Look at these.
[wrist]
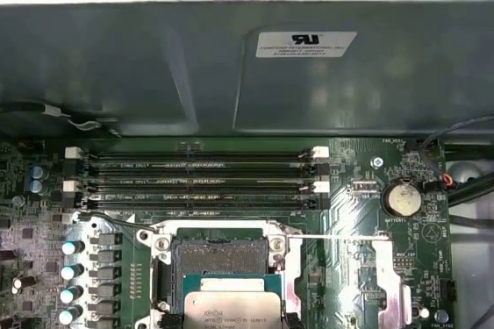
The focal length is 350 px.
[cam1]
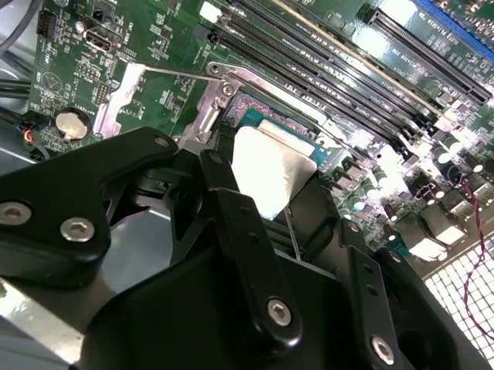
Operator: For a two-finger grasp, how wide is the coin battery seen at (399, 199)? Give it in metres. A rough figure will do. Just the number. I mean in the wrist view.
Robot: 0.02
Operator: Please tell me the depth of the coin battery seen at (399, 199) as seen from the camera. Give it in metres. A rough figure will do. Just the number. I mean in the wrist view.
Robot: 0.21
